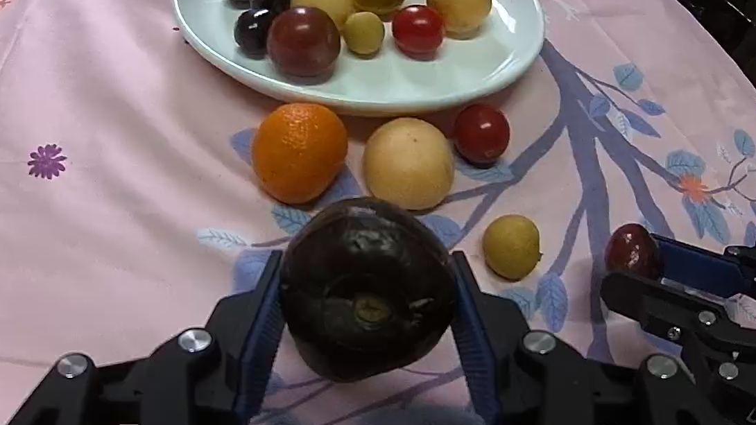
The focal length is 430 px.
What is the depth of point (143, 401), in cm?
5.6
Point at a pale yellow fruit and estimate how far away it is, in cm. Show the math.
Pixel: (408, 163)
Edge pixels: (363, 154), (455, 173)
Apparent span = √((455 − 363)² + (173 − 154)²) = 94 px
Physical span ≈ 4.3 cm
Depth = focal length × physical span ÷ apparent span = 430 × 4.3 ÷ 94 = 19.7 cm
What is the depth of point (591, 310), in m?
0.175
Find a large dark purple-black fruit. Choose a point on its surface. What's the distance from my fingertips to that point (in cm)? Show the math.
Where the fingertips would meet: pixel (365, 263), depth ≈ 13.1 cm
Large dark purple-black fruit: pixel (366, 288), depth ≈ 9.6 cm
Ahead = object depth − fingertip depth = 9.6 − 13.1 = -3.5 cm
Right of the fingertips ≈ 0.0 cm
Down from the fingertips ≈ -0.3 cm
Straight-line distance = √(ahead² + right² + down²) = √((-3.5)² + 0.0² + (-0.3)²) = 3.5 cm
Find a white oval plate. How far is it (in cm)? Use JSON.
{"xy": [470, 73], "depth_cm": 26.0}
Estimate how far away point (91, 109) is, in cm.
21.5
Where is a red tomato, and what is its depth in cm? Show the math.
Pixel: (482, 133)
Edge pixels: (461, 158), (500, 110)
Apparent span = √((500 − 461)² + (158 − 110)²) = 62 px
Physical span ≈ 3.2 cm
Depth = focal length × physical span ÷ apparent span = 430 × 3.2 ÷ 62 = 22.2 cm
